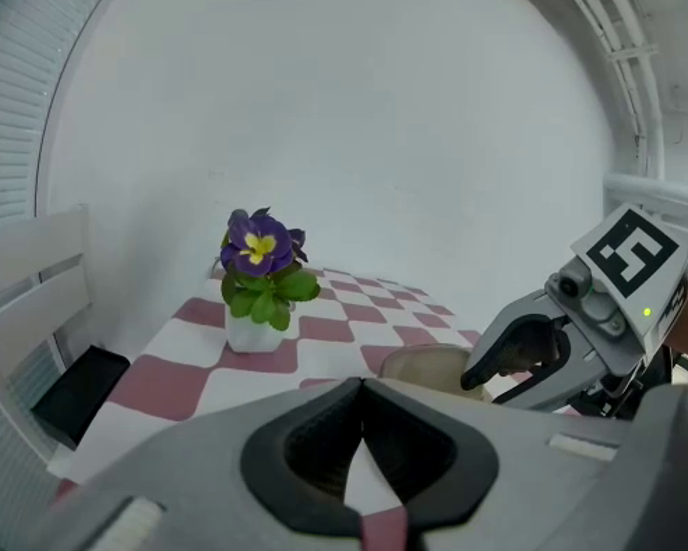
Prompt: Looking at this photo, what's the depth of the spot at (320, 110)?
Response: It's 50.7 centimeters away.

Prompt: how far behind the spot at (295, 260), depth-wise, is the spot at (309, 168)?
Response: Looks like 35.5 centimeters.

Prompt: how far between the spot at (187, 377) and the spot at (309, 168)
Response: Around 55.9 centimeters.

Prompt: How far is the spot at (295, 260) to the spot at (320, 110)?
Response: Approximately 54.3 centimeters.

